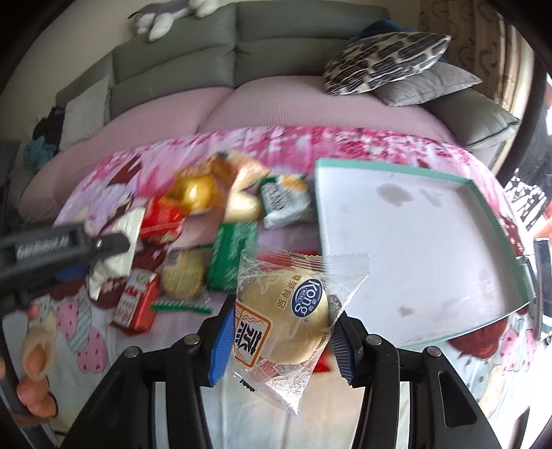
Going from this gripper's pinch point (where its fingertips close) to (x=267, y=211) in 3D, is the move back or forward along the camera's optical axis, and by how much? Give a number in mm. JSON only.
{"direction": "forward", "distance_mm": 96}

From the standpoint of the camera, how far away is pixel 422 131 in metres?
0.404

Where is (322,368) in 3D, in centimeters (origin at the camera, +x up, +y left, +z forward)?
(-10.4, -3.5, 15.1)

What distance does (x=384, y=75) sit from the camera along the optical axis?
0.389 meters

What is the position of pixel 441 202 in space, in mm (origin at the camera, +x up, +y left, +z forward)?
(62, -247, 253)

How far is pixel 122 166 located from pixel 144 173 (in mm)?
113

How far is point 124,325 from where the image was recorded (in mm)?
155

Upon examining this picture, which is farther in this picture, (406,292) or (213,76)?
(213,76)

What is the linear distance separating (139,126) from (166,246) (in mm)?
607

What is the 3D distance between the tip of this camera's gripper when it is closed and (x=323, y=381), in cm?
8.6

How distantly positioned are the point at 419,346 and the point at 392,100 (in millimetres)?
608

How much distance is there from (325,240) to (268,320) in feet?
0.362

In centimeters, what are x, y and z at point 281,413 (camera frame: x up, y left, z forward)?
(-13.8, -0.1, 13.1)

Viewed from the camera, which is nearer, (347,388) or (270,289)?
(270,289)

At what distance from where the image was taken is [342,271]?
4.39 inches

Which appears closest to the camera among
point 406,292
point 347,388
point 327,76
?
point 347,388

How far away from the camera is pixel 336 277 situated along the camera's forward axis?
109 millimetres

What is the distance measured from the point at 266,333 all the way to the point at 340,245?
147 millimetres

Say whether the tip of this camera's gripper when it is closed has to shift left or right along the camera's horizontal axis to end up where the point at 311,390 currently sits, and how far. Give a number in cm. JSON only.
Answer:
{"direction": "right", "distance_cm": 2.5}

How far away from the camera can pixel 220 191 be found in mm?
225

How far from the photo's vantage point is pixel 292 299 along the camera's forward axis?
9.9cm

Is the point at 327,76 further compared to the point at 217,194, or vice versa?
the point at 327,76

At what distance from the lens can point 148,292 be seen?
0.179 m

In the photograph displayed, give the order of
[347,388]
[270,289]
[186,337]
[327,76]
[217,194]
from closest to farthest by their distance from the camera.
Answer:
1. [186,337]
2. [270,289]
3. [347,388]
4. [217,194]
5. [327,76]

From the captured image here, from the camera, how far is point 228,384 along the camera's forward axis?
0.148m

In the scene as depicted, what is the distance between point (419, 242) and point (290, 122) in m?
0.364

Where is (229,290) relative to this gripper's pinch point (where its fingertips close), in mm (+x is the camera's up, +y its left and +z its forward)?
(-5, 45, 51)
